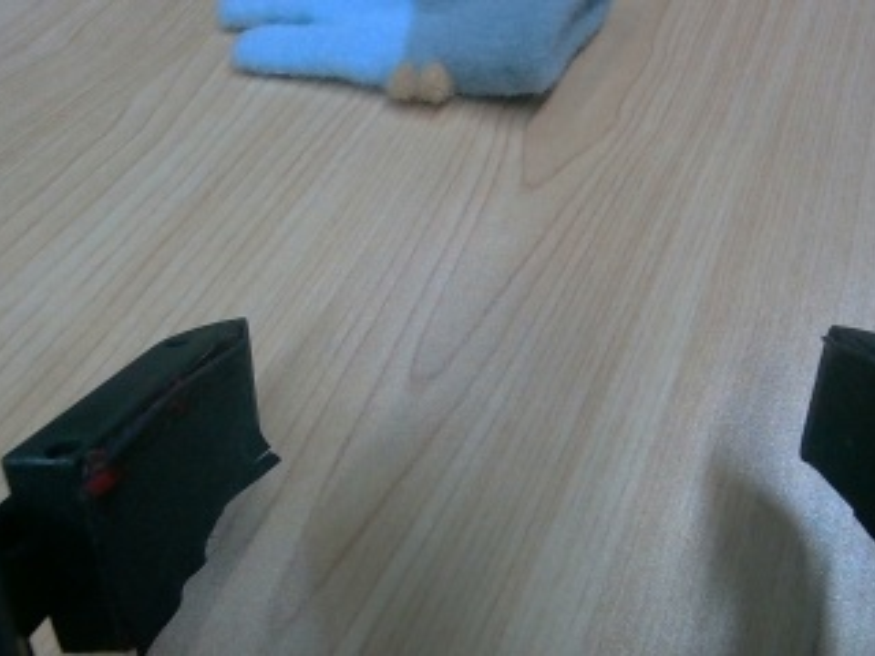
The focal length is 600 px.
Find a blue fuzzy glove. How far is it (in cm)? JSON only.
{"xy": [433, 47], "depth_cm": 16.3}
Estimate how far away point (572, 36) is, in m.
0.166
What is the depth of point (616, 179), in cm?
14.8
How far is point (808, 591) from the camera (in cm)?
9.5
